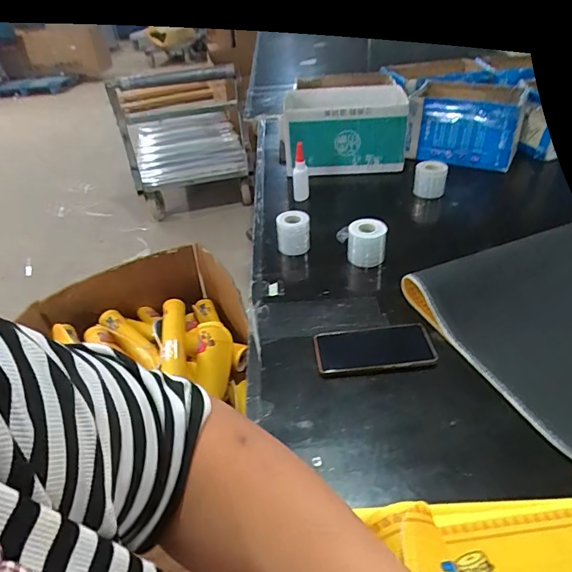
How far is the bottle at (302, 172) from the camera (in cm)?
96.6
